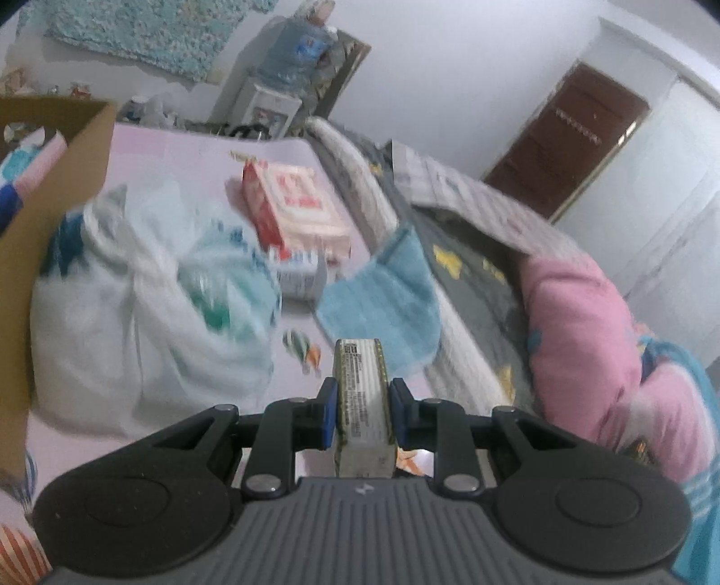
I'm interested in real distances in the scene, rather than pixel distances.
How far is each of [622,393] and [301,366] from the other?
0.462 metres

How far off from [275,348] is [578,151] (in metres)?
2.817

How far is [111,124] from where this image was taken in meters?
0.256

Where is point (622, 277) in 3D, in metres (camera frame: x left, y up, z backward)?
(-1.911, 0.218, -1.928)

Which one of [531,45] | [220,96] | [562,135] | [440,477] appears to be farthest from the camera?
[562,135]

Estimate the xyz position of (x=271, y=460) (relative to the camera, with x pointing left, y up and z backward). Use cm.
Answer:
(2.1, -3.5, -6.8)

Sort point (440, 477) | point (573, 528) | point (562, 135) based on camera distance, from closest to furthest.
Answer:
point (573, 528), point (440, 477), point (562, 135)

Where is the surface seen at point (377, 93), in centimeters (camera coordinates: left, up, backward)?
(-8.7, 130.8, -176.0)

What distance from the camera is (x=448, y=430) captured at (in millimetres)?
85

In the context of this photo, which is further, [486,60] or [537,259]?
[486,60]

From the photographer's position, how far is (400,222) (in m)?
0.532

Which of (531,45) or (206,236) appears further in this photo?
(531,45)

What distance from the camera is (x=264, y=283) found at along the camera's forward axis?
10.30 inches

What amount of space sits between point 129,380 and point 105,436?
0.068m

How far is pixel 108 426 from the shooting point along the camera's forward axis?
6.88 inches

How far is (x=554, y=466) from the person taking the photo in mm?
60

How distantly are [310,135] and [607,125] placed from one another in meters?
2.554

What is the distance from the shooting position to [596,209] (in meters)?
2.064

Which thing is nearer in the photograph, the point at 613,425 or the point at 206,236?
the point at 206,236

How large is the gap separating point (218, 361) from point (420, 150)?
2.444 m

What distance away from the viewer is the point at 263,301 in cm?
25.0

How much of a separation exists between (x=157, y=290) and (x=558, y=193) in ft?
9.246

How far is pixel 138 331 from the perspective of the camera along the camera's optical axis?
178 mm
